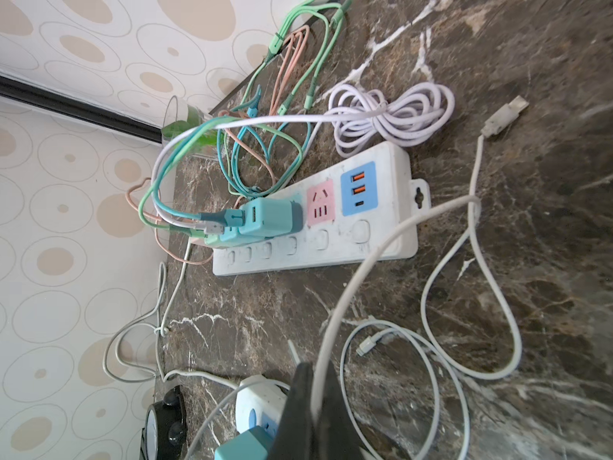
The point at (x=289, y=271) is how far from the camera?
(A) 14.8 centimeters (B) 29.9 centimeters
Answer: B
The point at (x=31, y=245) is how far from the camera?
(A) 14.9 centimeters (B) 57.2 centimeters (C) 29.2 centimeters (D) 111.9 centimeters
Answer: B
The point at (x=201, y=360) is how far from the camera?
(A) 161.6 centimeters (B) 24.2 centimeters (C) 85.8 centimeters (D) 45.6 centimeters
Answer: D
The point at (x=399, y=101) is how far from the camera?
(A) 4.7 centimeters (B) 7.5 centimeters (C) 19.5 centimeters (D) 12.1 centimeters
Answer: C
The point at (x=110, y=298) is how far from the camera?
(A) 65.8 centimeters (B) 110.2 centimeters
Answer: A
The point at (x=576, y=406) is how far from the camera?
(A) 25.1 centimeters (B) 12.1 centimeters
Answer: B
